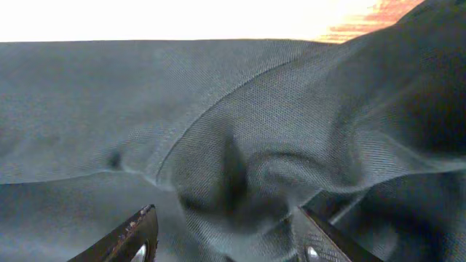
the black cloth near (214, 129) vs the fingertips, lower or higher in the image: higher
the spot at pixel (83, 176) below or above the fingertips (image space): above
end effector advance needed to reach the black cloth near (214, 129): 40 mm
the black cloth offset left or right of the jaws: left: 8 mm
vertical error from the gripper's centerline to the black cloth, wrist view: up: 21 mm
